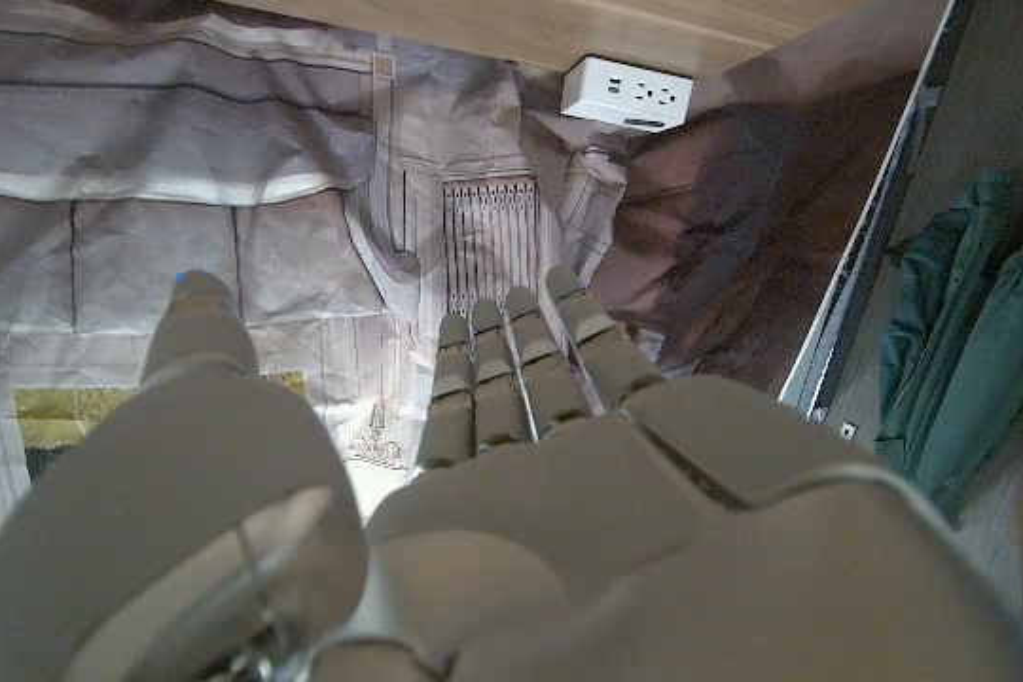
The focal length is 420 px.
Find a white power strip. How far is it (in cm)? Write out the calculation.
Pixel: (629, 88)
Edges: (562, 82), (689, 107)
Size in pixels = √((689 - 562)² + (107 - 82)²) = 129 px
Actual size ≈ 15.4 cm
Distance from the camera = focal length · actual size / size in pixels = 420 · 15.4 / 129 = 50.1 cm
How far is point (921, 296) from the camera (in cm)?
112.4
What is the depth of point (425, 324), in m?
0.59
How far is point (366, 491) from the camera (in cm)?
67.4
